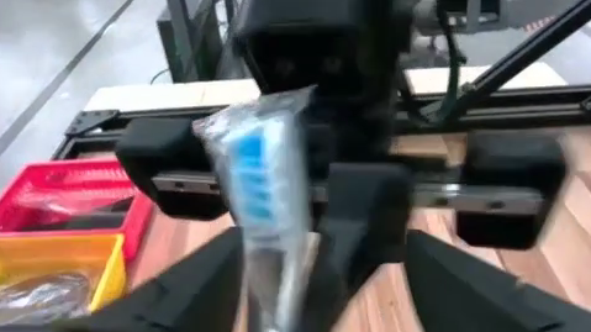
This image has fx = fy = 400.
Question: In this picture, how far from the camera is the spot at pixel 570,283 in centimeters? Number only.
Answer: 35.6

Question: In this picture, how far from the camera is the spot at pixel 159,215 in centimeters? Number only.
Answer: 45.6

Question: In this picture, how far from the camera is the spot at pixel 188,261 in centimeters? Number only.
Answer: 8.3

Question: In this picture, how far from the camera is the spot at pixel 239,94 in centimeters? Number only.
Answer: 65.8

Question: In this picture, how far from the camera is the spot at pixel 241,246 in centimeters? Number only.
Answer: 9.8

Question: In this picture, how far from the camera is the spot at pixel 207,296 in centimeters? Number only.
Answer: 7.3

